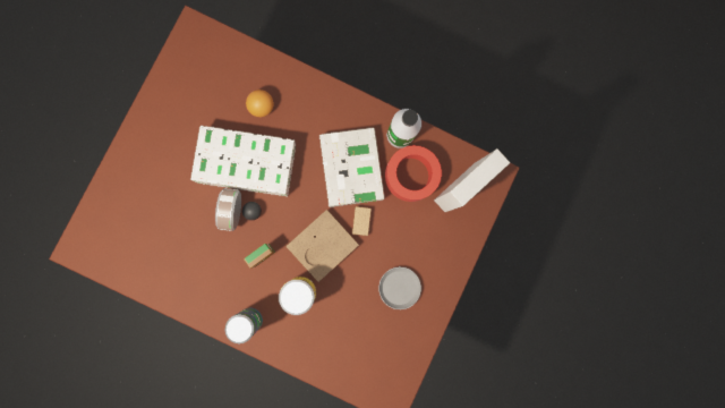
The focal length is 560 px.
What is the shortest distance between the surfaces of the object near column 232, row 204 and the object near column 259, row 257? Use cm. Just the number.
6.1
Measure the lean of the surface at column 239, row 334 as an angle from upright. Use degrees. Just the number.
89
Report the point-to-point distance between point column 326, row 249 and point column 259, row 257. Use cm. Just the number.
14.0
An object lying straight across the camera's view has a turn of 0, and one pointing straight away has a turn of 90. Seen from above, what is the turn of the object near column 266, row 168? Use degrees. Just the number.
8
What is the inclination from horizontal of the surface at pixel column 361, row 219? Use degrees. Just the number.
0
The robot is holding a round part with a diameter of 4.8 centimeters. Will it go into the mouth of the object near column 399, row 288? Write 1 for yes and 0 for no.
1
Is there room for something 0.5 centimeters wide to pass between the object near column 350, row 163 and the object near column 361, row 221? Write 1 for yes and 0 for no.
1
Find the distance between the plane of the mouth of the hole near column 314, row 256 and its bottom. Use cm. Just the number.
0.7
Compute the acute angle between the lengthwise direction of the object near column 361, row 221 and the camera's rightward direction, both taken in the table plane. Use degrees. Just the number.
83
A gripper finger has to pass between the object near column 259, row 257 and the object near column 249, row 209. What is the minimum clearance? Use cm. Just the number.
5.6
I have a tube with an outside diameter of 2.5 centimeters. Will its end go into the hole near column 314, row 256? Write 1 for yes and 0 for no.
1
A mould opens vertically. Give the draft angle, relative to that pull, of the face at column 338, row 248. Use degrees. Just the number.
90
